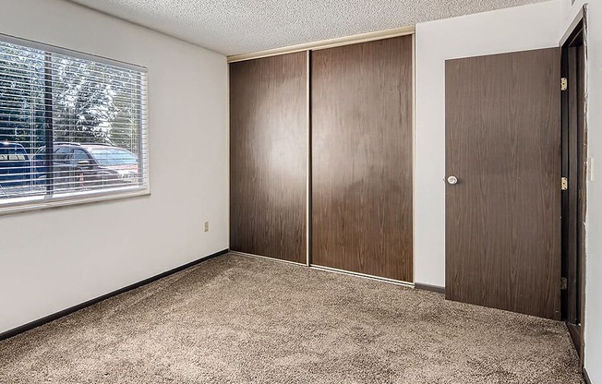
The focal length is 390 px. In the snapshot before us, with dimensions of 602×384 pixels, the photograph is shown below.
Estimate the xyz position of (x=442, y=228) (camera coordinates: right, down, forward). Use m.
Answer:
(1.22, 0.31, 3.38)

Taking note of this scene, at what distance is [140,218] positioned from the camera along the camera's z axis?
357 cm

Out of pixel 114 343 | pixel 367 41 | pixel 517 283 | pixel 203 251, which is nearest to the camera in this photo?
pixel 114 343

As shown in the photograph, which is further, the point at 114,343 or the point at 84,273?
the point at 84,273

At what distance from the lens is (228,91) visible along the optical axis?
15.2ft

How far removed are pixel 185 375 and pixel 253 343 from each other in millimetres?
487

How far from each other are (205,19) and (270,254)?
8.19 ft

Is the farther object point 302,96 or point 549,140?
point 302,96

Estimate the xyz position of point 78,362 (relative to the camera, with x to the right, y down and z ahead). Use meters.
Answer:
(-1.29, 0.99, 2.28)

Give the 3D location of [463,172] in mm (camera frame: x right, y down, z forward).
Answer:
(1291, -158, 3131)

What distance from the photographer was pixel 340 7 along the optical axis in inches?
120

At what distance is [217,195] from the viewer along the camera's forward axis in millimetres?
4586

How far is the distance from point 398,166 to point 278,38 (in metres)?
1.70

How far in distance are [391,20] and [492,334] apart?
2.57m

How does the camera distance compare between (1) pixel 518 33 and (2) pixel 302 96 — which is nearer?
(1) pixel 518 33

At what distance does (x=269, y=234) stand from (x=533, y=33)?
308 centimetres

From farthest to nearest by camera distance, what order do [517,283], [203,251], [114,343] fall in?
1. [203,251]
2. [517,283]
3. [114,343]

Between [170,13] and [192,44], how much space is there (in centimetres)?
92

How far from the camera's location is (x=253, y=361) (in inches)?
89.9

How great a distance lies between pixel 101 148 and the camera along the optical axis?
10.6 ft

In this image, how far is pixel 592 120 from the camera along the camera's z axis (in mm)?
2033

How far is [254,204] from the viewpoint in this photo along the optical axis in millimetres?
4551

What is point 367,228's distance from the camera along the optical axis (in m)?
3.83
